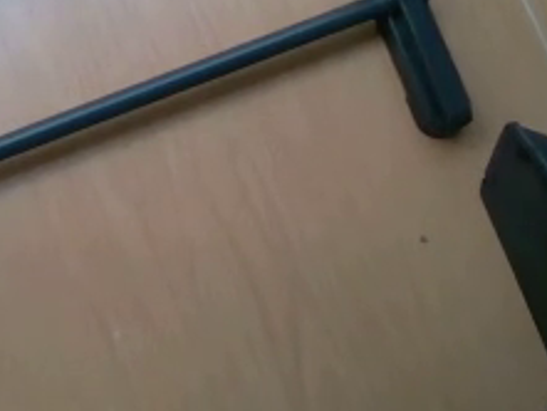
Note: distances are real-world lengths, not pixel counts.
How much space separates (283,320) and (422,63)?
0.23 m

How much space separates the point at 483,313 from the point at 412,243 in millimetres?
80

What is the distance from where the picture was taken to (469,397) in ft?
2.21

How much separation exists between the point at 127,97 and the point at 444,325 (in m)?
0.31

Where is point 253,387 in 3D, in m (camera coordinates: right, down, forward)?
(-0.017, 0.144, 0.643)

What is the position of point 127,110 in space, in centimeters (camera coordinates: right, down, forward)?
(-11.7, -7.6, 63.0)

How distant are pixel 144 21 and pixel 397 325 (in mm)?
318

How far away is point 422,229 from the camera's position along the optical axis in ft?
2.22

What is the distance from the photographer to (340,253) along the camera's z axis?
0.66 metres

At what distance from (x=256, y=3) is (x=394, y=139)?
0.519 ft

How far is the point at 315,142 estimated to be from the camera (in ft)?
2.18

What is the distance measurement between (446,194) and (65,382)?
0.34 metres

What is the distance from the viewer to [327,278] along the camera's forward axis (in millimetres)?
659

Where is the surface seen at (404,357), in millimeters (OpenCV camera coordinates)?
(101, 121, 666)

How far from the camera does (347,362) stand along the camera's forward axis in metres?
0.66

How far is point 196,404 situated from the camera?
2.081 feet

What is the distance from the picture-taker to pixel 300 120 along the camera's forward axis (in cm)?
66.2

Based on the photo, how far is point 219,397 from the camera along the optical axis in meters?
0.64
